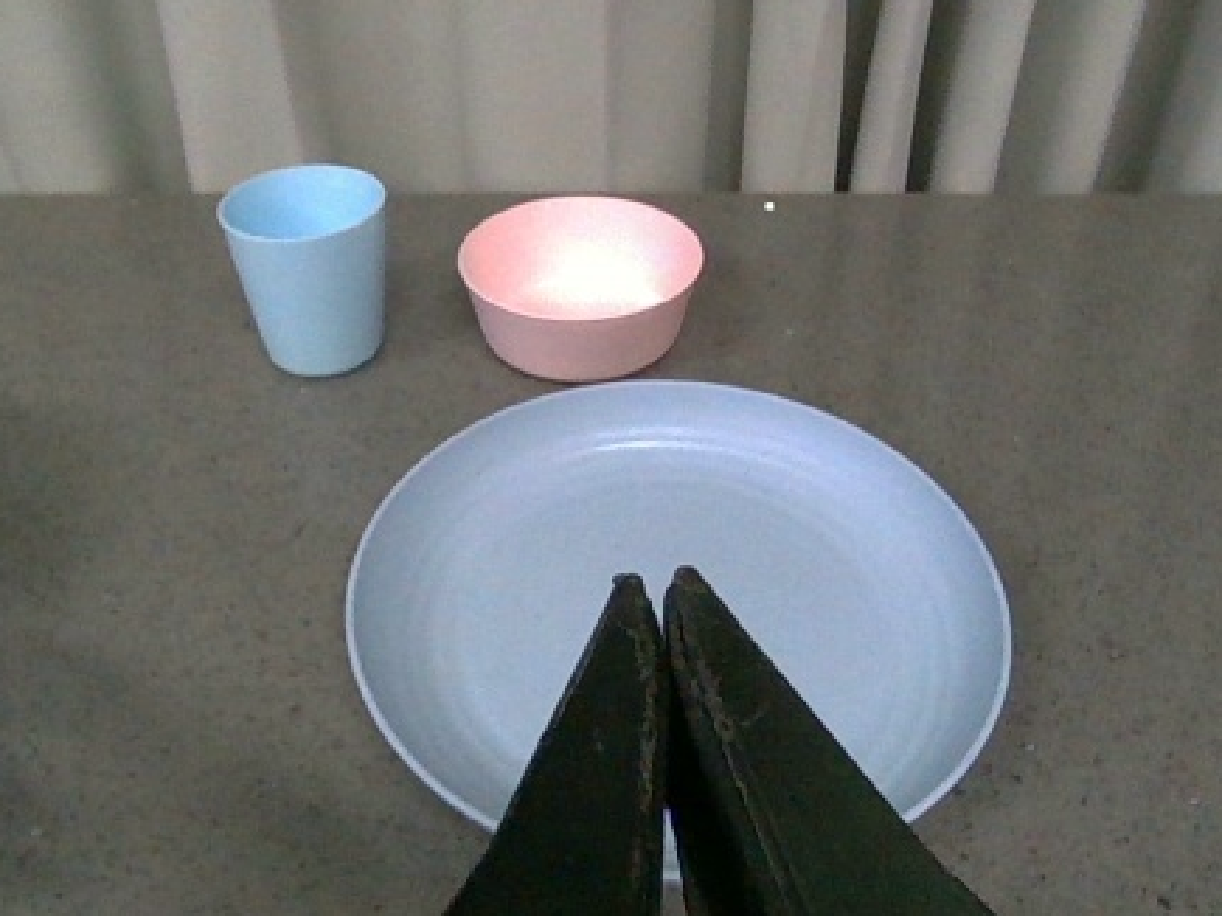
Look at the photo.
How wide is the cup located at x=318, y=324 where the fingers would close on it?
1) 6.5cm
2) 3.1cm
1

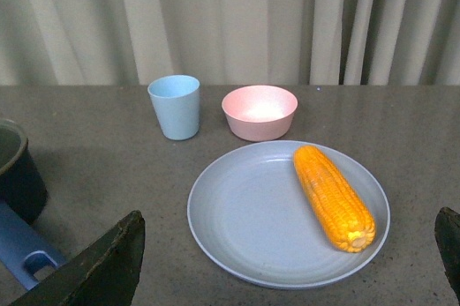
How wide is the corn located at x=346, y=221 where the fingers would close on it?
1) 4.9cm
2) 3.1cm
1

